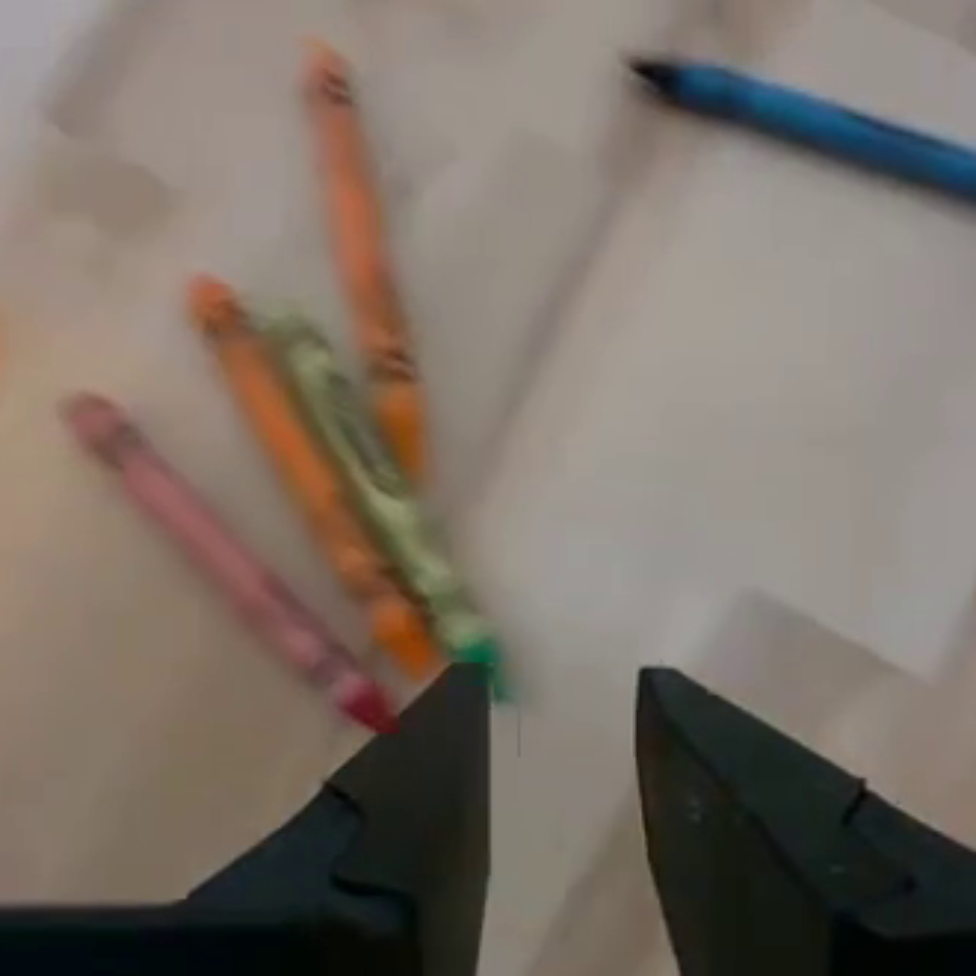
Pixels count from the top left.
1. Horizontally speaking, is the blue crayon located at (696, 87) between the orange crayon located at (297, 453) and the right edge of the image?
yes
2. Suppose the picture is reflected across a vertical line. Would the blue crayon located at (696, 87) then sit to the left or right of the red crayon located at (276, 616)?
left
